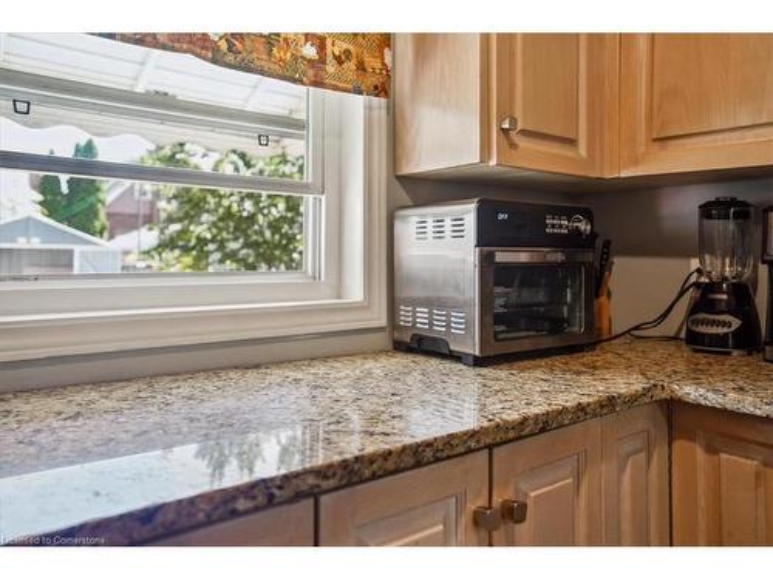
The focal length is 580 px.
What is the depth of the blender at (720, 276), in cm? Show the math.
Edges: (723, 197), (723, 353)
Real span ≈ 37.9 cm
Span in pixels = 353 - 197 = 156 px
Depth = focal length · real span / span in pixels = 580 · 37.9 / 156 = 140.9 cm
